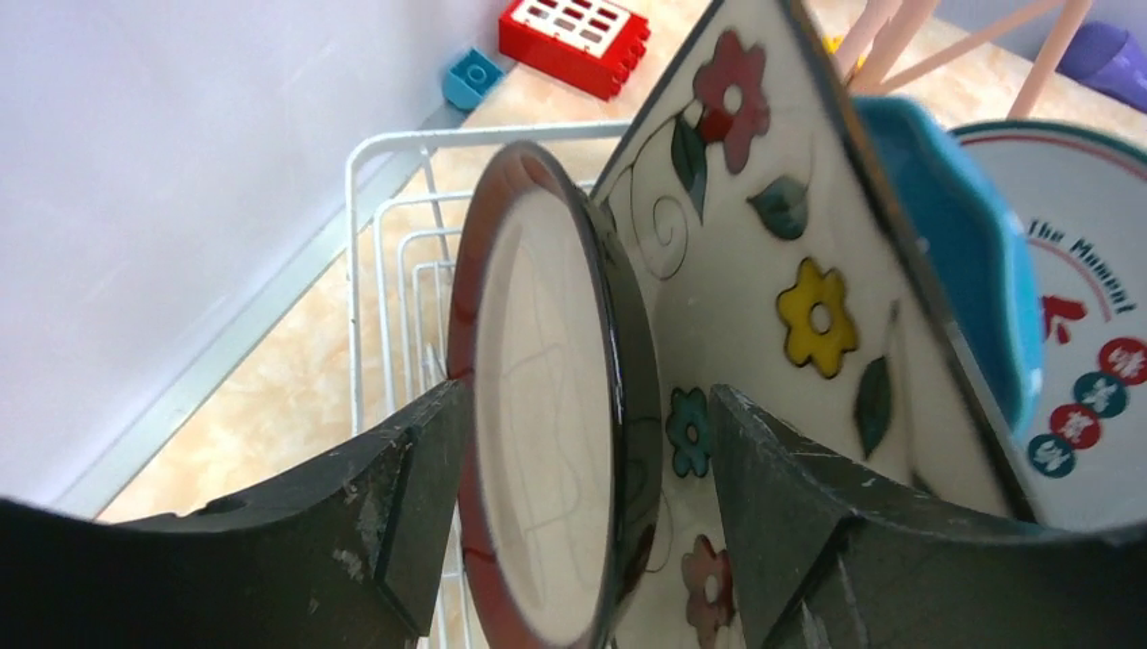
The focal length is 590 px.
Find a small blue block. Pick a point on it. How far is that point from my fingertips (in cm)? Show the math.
Where the fingertips would meet: at (583, 400), depth ≈ 14.9 cm
Small blue block: at (474, 75), depth ≈ 43.6 cm
Ahead = object depth - fingertip depth = 43.6 - 14.9 = 28.7 cm
Right of the fingertips ≈ -8.2 cm
Down from the fingertips ≈ -20.6 cm
Total distance = √(ahead² + right² + down²) = √(28.7² + (-8.2)² + (-20.6)²) = 36.3 cm
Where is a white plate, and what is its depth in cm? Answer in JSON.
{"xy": [1082, 365], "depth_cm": 23.4}
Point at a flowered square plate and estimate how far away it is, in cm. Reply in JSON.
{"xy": [810, 311], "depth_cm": 16.7}
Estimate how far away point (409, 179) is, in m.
0.400
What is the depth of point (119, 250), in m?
0.271
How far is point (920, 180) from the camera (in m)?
0.189
